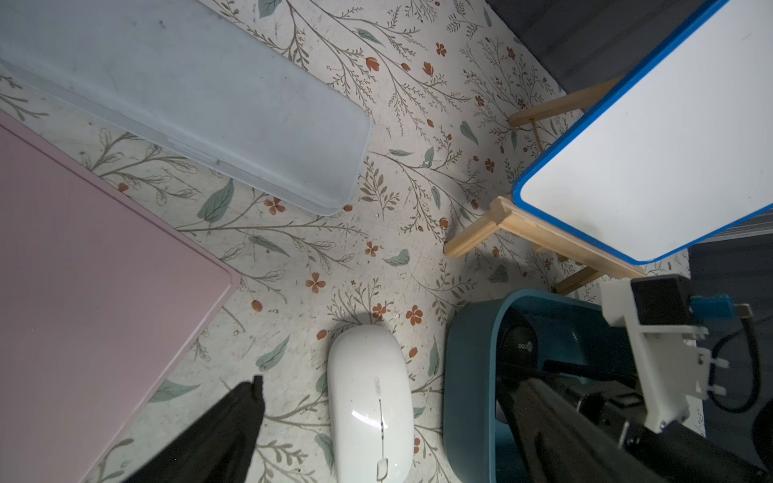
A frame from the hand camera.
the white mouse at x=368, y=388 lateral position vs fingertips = Left: 1.1 centimetres
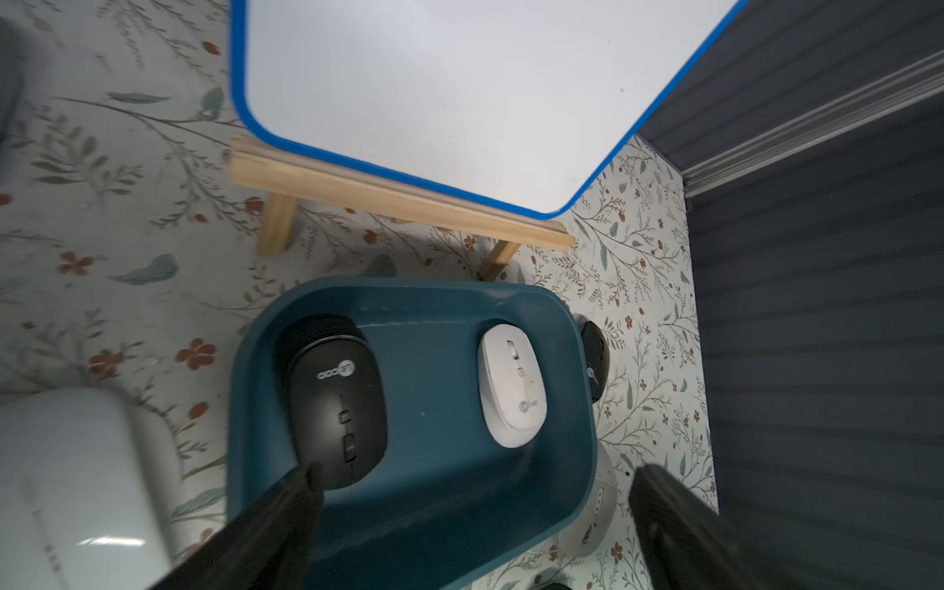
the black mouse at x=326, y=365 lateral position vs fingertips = Left: 8.6 centimetres
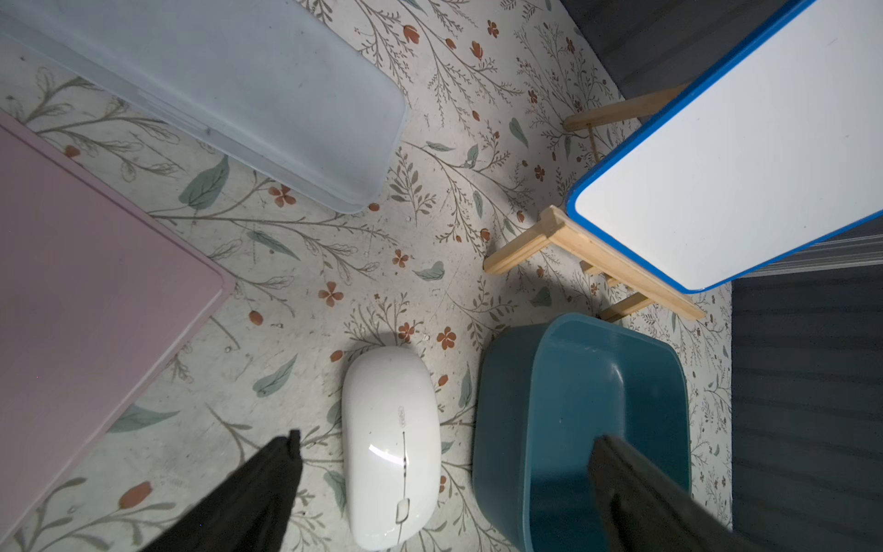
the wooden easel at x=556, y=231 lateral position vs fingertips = Right: 7.3 centimetres
